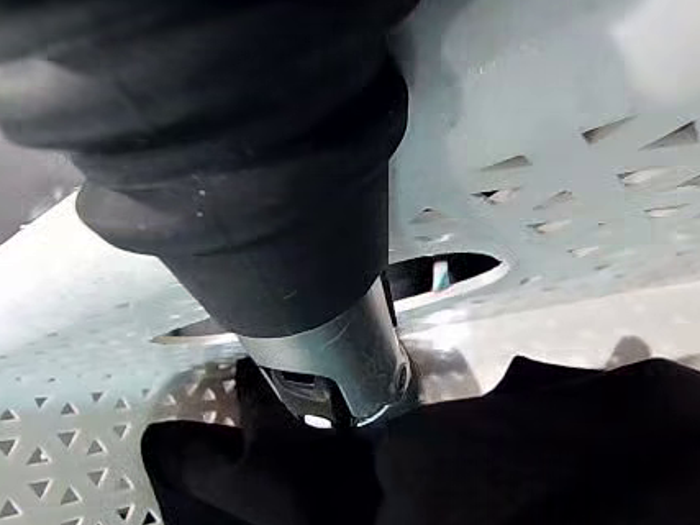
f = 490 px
Determine whether the silver digit at (x=341, y=356) is positioned at a distance of less than 5.4 centimetres from the camera. (yes/no) -> No.
Camera distance of the spot at pixel (x=535, y=245)? -> 10.9 centimetres.
Say the depth of the spot at pixel (x=522, y=73). -> 5.8 centimetres.
3 centimetres — is the spot at pixel (x=661, y=164) closer than that to the camera? (yes/no) -> No.
For this photo, is the spot at pixel (x=609, y=332) or the spot at pixel (x=517, y=184) closer to the camera? -> The spot at pixel (x=517, y=184).
Using depth, how far is the spot at pixel (x=609, y=332) from the silver digit at (x=341, y=356)? -> 16.5 centimetres.
For the spot at pixel (x=390, y=342) and the spot at pixel (x=279, y=284), whose distance to the camera is larger? -> The spot at pixel (x=390, y=342).
